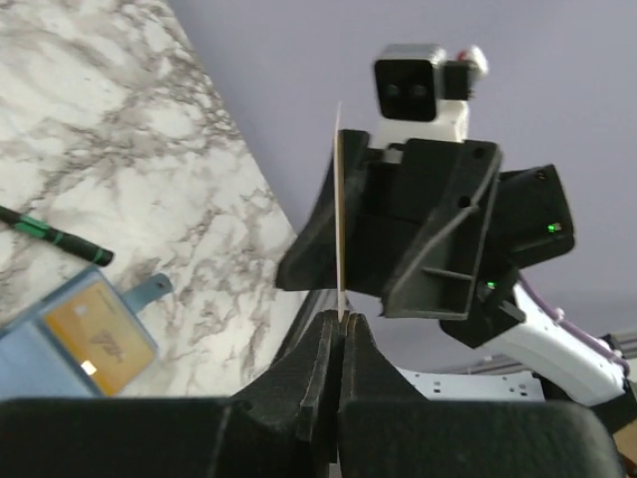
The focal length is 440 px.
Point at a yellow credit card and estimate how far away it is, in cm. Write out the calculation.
Location: (95, 328)
Endpoints: (71, 298), (136, 375)
Apparent span = √((136 - 71)² + (375 - 298)²) = 101 px
True span ≈ 8.5 cm
Depth = focal length · true span / apparent span = 440 · 8.5 / 101 = 37.0 cm
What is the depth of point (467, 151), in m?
0.245
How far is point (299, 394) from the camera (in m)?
0.080
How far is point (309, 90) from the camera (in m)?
0.673
